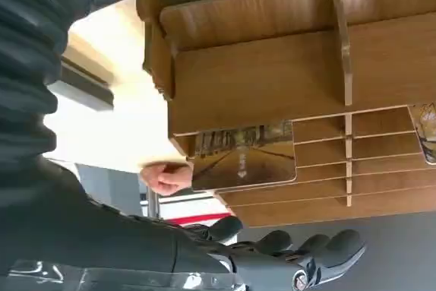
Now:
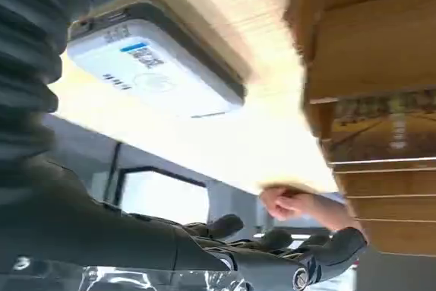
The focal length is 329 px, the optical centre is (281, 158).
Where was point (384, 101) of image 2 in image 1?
[231, 135]
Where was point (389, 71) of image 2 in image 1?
[233, 110]
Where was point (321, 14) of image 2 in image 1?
[176, 54]
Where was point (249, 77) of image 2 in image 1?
[113, 81]
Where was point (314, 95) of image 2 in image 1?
[177, 129]
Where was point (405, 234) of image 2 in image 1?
[267, 210]
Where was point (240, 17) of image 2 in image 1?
[96, 36]
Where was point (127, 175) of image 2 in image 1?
out of view
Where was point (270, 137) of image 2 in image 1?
[142, 126]
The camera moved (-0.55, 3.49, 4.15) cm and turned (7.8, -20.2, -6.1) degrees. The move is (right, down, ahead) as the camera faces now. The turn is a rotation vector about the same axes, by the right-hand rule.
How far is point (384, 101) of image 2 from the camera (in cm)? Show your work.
In image 1: (231, 135)
Lens distortion: small
With the camera's turn undone = (231, 135) rotated by (-7.8, 20.2, 6.1) degrees = (349, 181)
Disparity in y = 181 - 101 = 80 px
Pixels from centre = 181 - 158 = 23 px
Depth = (focal length · move down - pixels from centre · move ahead) / disparity = (329 · 3.49 - 23 · 4.15) / 80 = (1148.21 - 95.45) / 80 = 1052.76 / 80 = 13.2 cm
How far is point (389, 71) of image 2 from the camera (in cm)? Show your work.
In image 1: (233, 110)
Lens distortion: small
With the camera's turn undone = (233, 110) rotated by (-7.8, 20.2, 6.1) degrees = (353, 157)
Disparity in y = 157 - 71 = 86 px
Pixels from centre = 157 - 158 = -1 px
Depth = (focal length · move down - pixels from centre · move ahead) / disparity = (329 · 3.49 - (-1) · 4.15) / 86 = (1148.21 - (-4.15)) / 86 = 1152.36 / 86 = 13.4 cm
